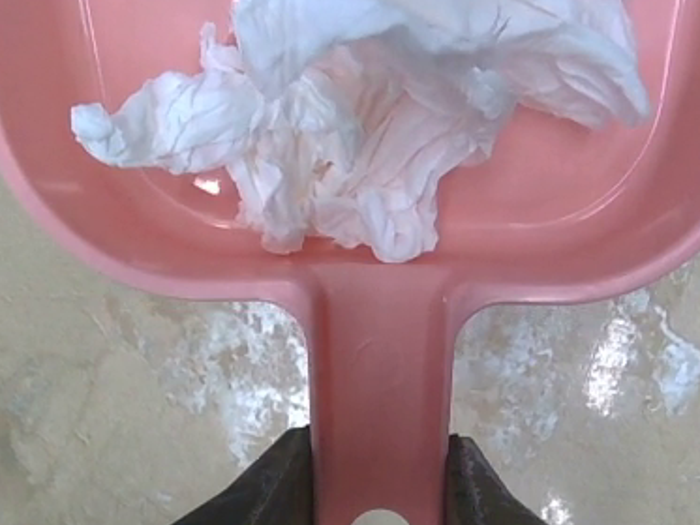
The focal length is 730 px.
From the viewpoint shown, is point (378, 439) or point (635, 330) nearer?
point (378, 439)

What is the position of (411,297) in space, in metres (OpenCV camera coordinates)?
(0.011, 0.006, 0.131)

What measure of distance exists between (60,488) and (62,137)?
155 mm

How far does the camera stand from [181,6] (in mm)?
154

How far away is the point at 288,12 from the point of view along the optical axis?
0.12m

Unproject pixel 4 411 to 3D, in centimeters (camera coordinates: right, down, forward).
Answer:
(-11.6, 5.1, 25.3)

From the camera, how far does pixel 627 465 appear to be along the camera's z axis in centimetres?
22.0

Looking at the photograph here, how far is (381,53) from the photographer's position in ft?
0.42

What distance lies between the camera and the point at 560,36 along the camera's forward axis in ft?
0.40

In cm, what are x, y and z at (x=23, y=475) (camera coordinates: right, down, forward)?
(-11.2, 7.4, 25.7)

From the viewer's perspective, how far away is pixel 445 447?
13.0 cm

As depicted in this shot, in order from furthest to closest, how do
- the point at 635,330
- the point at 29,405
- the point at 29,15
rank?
the point at 29,405 > the point at 635,330 > the point at 29,15

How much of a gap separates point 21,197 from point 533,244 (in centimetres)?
10.0

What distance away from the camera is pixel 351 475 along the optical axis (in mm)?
135

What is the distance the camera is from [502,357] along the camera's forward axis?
0.723ft

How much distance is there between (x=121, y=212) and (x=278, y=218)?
3.0 cm

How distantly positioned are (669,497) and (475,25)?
0.560 feet

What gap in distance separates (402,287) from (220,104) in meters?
0.05

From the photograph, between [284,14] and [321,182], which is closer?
[284,14]

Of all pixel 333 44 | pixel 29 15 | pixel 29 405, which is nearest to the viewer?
pixel 333 44

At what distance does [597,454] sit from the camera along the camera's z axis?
0.22 metres

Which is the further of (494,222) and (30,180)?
(494,222)

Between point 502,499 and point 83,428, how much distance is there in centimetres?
18.6
